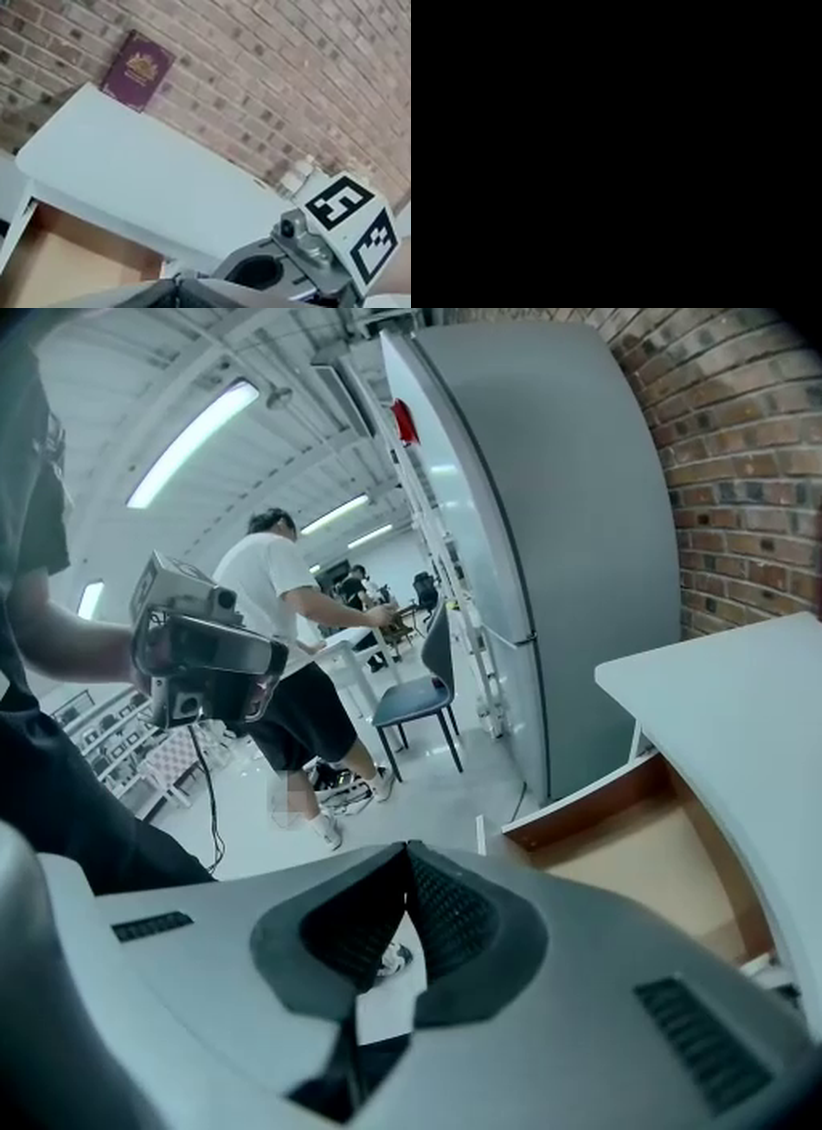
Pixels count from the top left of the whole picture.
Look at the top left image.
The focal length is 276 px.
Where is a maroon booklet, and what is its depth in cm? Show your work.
Position in the image: (134, 70)
Opposite edges: (115, 59), (158, 84)
Span in the image = sqrt((158 - 115)^2 + (84 - 59)^2) = 50 px
Real span ≈ 15.5 cm
Depth = focal length * real span / span in the image = 276 * 15.5 / 50 = 85.6 cm
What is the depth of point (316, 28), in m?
0.910
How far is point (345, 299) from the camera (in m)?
0.195
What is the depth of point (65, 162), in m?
0.414
